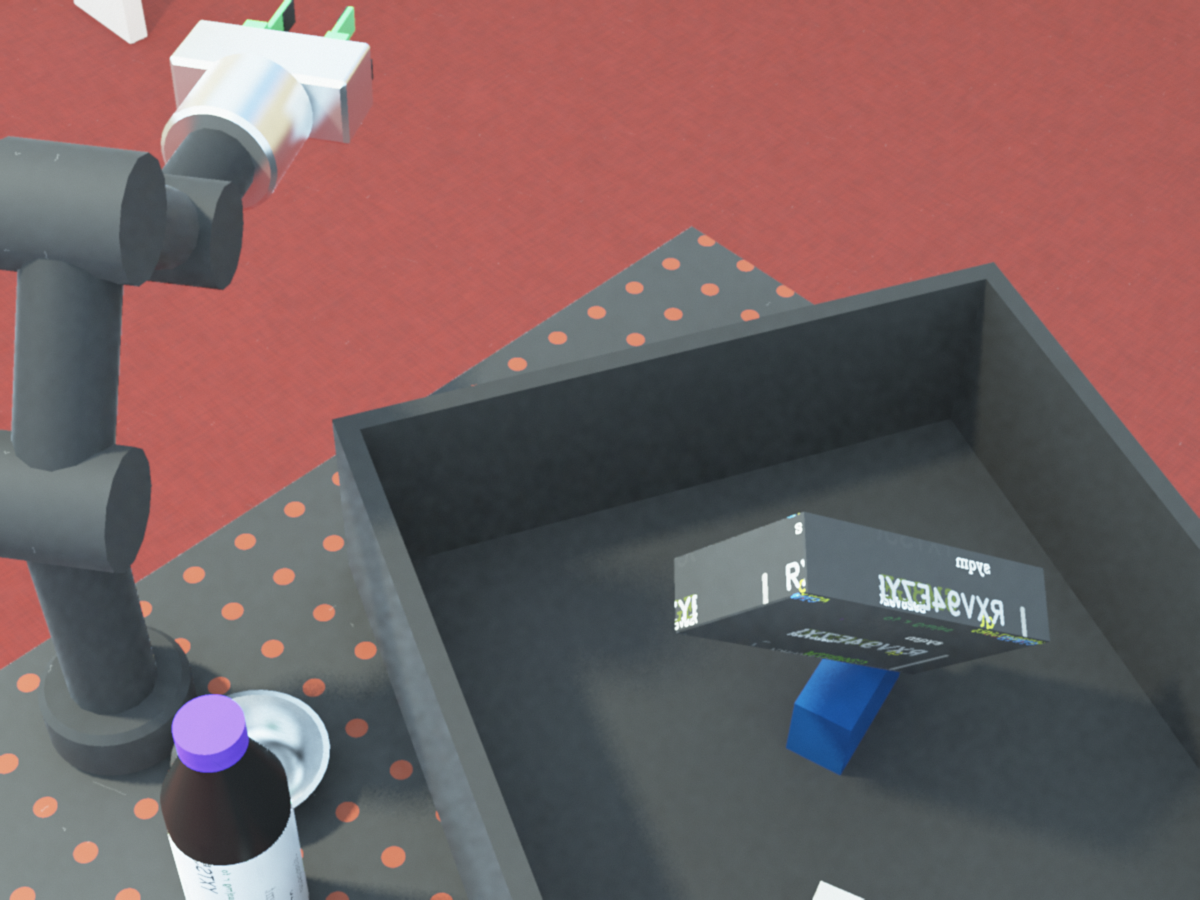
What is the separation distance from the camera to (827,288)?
102.90 inches

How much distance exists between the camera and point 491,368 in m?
1.118

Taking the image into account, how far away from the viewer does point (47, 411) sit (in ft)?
2.518

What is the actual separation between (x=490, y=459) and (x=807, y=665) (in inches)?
8.26

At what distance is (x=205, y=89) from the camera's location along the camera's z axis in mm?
1001

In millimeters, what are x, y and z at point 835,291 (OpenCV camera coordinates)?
(355, -239, 2609)

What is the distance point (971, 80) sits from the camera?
9.843ft

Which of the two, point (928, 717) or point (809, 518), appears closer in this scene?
point (809, 518)

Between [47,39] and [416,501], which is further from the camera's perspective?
[47,39]

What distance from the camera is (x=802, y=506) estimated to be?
1040 mm

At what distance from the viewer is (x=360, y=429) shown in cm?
91.1

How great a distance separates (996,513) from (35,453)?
56.0 cm

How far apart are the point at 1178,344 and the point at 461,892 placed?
196.3 centimetres

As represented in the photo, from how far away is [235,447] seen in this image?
235.1 cm

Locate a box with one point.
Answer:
(858, 596)

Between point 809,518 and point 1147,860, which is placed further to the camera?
point 1147,860

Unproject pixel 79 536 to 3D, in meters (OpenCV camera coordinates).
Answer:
(-0.232, 0.039, 0.771)

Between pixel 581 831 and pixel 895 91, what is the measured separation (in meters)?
2.298
